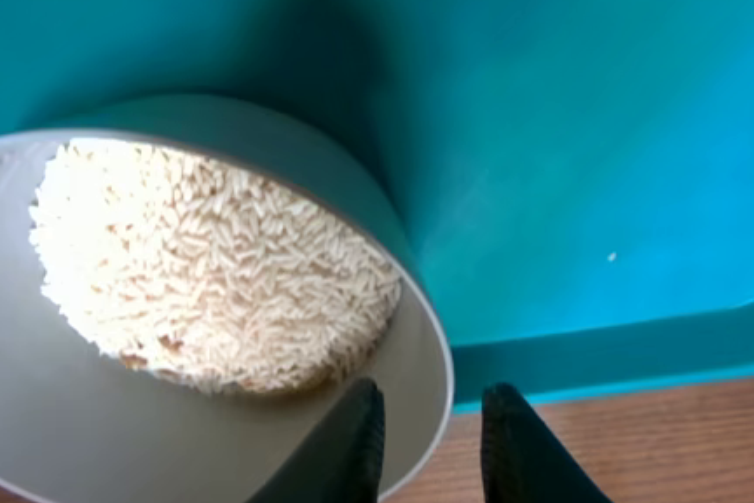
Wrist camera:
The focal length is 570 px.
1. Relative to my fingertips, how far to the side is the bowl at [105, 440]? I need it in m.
Just about 0.088 m to the left.
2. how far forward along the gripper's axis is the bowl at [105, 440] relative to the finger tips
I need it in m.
Something like 0.037 m.
